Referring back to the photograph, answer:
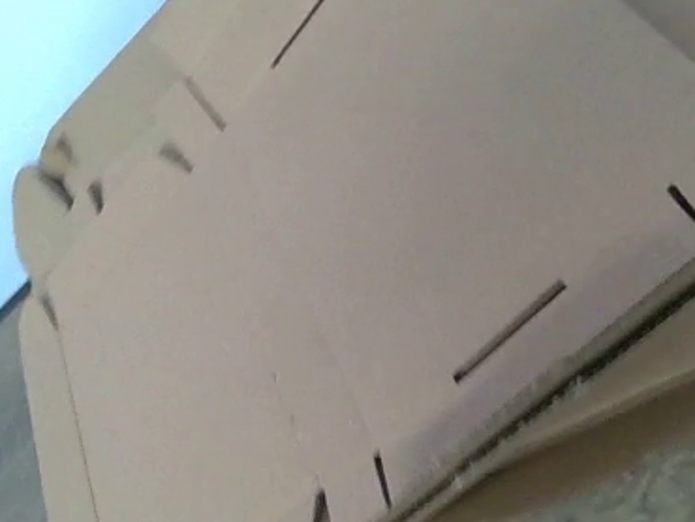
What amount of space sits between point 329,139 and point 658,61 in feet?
0.472

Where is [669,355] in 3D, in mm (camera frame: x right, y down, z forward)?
(92, 27, 204)

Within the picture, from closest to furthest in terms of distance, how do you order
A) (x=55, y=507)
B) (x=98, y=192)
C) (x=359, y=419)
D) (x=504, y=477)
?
(x=504, y=477), (x=359, y=419), (x=55, y=507), (x=98, y=192)

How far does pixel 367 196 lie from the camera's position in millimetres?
306

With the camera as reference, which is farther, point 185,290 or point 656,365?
point 185,290

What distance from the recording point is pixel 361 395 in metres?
0.276

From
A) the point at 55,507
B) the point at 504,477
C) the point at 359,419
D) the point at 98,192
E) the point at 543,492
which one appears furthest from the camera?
the point at 98,192

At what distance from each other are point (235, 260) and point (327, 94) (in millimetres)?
87

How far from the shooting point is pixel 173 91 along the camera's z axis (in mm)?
400

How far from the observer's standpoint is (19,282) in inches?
21.67

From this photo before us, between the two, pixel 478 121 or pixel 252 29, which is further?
pixel 252 29

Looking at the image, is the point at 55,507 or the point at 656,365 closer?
the point at 656,365

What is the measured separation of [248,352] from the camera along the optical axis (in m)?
0.322

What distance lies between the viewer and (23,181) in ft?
1.575

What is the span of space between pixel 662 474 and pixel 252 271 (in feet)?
0.625

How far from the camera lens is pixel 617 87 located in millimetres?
243

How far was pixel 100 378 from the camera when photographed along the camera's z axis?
386 mm

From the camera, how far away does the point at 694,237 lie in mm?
204

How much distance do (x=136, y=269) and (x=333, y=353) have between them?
5.96 inches

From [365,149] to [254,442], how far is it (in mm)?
132

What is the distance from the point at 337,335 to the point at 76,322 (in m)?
0.192

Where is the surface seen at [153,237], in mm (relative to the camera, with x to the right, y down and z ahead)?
(-102, -12, 392)

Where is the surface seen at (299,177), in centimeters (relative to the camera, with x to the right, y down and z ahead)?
(-2.1, -3.7, 33.6)
